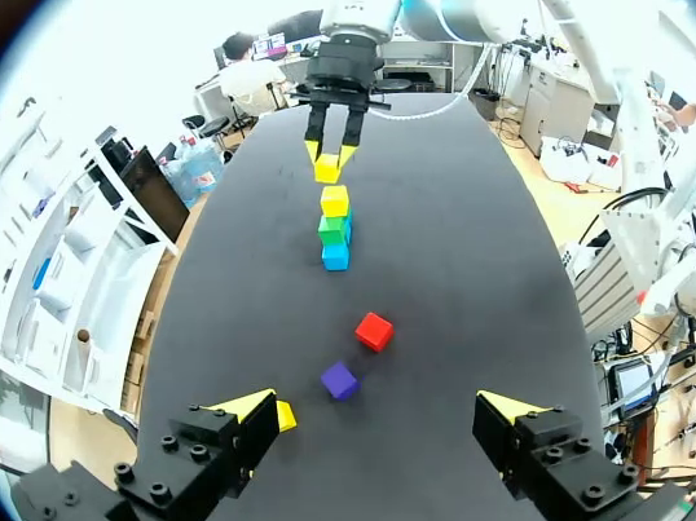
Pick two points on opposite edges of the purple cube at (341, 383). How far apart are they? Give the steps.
Real size: about 3.7 cm
Opposite edges: (329, 369), (351, 395)
Size in the image = sqrt((351 - 329)^2 + (395 - 369)^2) = 34 px
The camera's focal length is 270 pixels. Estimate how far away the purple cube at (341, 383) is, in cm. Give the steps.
Depth = focal length * real size / size in the image = 270 * 3.7 / 34 = 29.4 cm
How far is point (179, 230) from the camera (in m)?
1.602
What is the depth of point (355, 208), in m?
0.441
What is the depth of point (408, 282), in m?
0.364
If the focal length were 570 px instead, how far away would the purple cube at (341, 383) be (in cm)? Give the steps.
Depth = focal length * real size / size in the image = 570 * 3.7 / 34 = 62.0 cm
